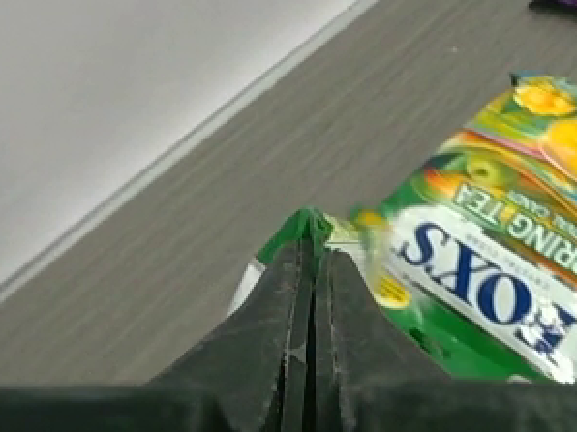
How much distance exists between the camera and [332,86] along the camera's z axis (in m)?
0.427

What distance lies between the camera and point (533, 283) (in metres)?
0.289

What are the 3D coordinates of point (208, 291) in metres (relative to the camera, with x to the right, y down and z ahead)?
(-0.036, 0.033, 0.346)

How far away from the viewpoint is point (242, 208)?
376mm

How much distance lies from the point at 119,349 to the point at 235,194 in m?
0.096

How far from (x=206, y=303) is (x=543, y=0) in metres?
0.276

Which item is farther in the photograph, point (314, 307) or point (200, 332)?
point (200, 332)

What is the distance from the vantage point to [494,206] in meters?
0.309

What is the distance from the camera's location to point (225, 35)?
0.434 meters

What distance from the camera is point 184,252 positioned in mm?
365

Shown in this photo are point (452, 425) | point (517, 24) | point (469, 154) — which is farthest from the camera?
point (517, 24)

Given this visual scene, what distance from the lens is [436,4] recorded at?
0.465 metres

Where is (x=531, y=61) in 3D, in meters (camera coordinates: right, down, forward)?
(0.135, -0.086, 0.413)

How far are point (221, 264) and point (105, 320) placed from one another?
0.187 feet

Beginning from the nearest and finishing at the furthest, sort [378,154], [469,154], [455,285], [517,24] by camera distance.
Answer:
[455,285] → [469,154] → [378,154] → [517,24]

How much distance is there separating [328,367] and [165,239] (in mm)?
292

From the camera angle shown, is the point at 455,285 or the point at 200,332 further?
the point at 200,332

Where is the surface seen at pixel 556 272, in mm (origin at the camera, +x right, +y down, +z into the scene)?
(103, 21, 289)

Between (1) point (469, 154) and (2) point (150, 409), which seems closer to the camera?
(2) point (150, 409)

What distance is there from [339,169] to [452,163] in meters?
0.070

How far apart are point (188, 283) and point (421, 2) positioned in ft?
0.787

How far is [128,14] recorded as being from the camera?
1.239 feet

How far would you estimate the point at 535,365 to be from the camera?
27.8cm
